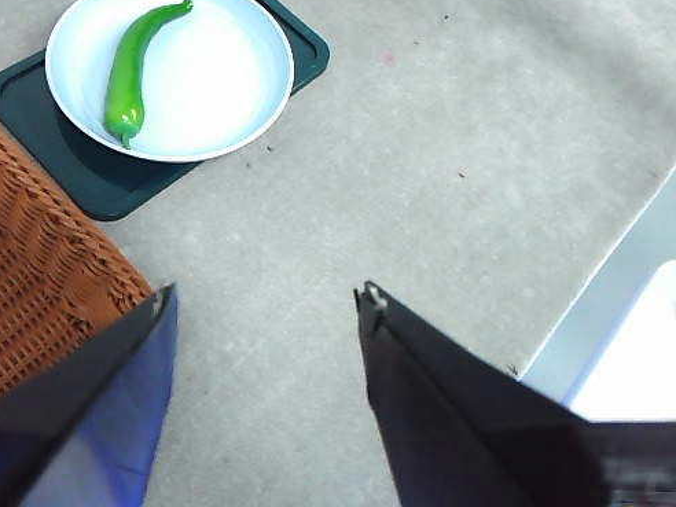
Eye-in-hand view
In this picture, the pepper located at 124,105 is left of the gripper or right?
Left.
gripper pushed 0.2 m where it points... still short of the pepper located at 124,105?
Yes.
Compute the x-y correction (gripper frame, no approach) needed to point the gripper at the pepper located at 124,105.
Left by 0.112 m and down by 0.043 m.
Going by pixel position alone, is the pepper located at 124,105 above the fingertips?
Yes.
